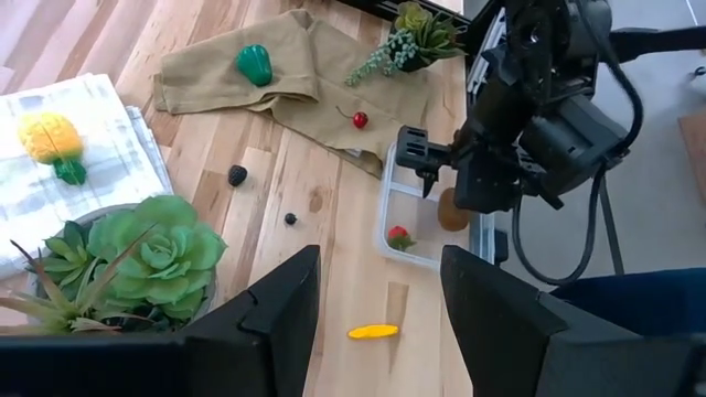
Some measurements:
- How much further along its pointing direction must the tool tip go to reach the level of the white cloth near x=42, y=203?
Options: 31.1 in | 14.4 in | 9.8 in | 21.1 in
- 9.8 in
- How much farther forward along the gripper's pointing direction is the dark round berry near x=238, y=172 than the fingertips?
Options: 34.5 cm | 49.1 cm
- 34.5 cm
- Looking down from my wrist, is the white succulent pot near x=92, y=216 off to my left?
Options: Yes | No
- Yes
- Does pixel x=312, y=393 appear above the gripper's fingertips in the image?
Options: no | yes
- no
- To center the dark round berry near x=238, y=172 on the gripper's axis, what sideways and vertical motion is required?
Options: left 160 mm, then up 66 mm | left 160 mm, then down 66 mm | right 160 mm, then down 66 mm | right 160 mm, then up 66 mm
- left 160 mm, then down 66 mm
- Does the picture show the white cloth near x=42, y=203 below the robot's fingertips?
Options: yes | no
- no
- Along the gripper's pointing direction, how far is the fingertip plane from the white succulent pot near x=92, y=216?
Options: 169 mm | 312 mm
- 169 mm
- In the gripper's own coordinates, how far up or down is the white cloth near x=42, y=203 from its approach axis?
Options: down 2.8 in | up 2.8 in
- down 2.8 in
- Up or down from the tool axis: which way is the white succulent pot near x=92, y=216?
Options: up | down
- down
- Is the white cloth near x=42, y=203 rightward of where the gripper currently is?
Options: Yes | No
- No
